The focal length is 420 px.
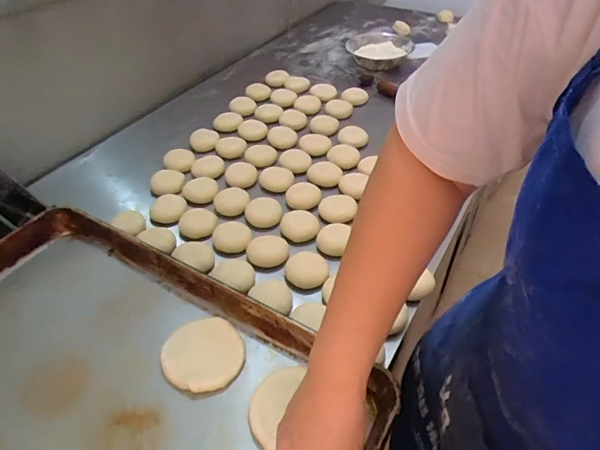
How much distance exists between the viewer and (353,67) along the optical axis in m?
1.212

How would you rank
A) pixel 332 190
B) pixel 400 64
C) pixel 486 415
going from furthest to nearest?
1. pixel 400 64
2. pixel 332 190
3. pixel 486 415

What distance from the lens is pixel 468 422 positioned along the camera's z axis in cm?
36.1

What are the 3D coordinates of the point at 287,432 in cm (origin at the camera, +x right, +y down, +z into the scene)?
(-1.1, 18.6, 37.4)

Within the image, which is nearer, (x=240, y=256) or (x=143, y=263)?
(x=143, y=263)

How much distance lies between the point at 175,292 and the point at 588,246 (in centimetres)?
53.2

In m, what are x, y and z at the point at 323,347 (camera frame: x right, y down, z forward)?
(0.020, 0.105, 0.355)

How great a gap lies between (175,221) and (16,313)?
28.4 centimetres

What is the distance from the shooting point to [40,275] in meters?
0.635

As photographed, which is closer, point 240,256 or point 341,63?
point 240,256

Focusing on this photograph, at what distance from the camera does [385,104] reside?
1013mm

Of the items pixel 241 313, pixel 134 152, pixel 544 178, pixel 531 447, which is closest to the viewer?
pixel 544 178

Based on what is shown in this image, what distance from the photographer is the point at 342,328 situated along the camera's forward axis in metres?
0.346

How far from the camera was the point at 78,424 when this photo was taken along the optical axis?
483 mm

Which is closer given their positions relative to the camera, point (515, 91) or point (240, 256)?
point (515, 91)

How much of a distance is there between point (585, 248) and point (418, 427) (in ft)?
1.750

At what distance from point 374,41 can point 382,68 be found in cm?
11.6

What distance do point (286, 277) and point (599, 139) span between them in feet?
1.691

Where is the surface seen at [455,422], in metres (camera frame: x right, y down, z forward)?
(0.144, 0.184, 0.386)

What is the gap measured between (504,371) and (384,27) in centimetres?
133.2

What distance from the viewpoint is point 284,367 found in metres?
0.501

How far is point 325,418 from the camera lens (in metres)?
0.343

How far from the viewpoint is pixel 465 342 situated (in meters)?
0.413
